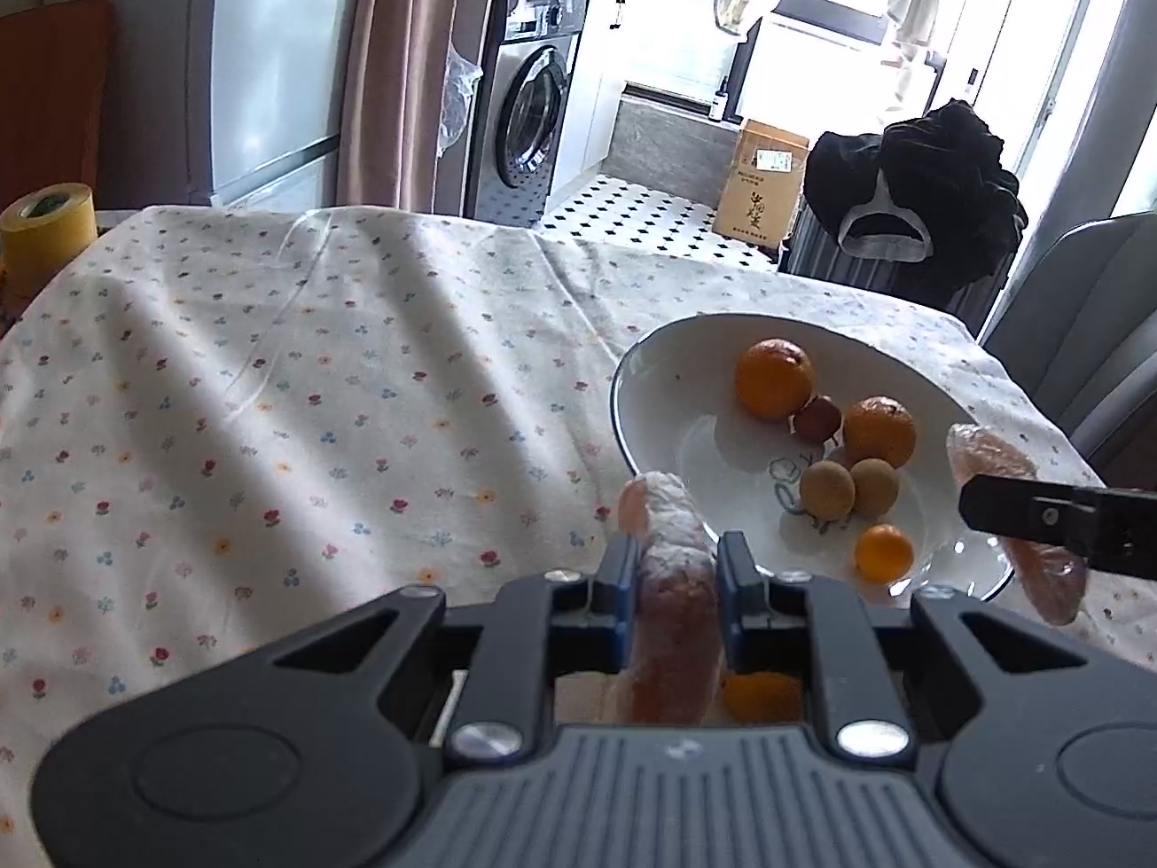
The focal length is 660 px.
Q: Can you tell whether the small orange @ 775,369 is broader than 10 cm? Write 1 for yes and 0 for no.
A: 0
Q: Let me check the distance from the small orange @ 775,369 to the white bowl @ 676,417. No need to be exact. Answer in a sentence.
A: As the crow flies, the small orange @ 775,369 to the white bowl @ 676,417 is 6 cm.
